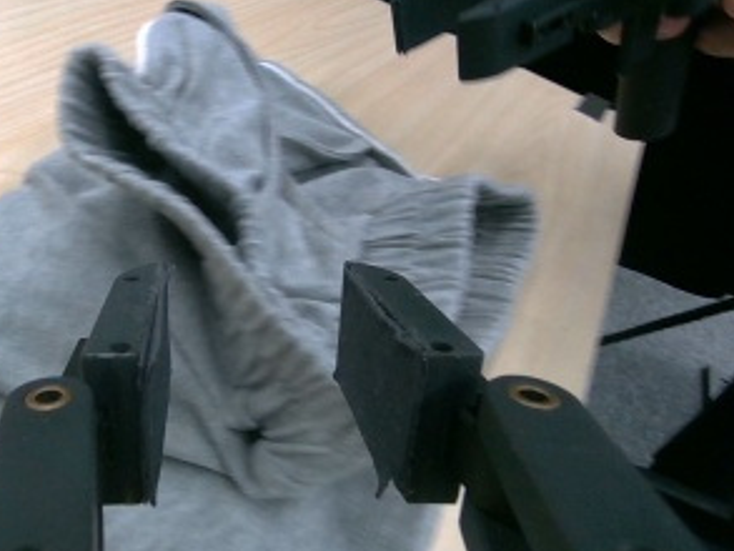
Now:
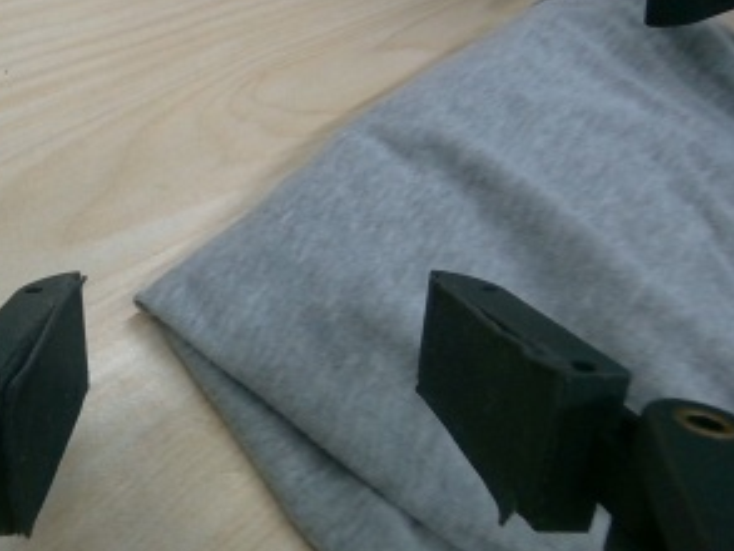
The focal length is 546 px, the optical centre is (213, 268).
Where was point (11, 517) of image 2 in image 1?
on the gripper
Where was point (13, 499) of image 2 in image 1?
on the gripper
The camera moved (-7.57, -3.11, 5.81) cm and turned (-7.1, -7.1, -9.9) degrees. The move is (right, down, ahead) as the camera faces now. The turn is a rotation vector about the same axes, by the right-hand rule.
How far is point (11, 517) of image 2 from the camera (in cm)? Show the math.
Match in image 1: it moves with the camera, so can't triangulate
Estimated depth ≈ 6.8 cm
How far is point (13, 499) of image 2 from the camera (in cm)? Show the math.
Match in image 1: it moves with the camera, so can't triangulate
Estimated depth ≈ 6.7 cm
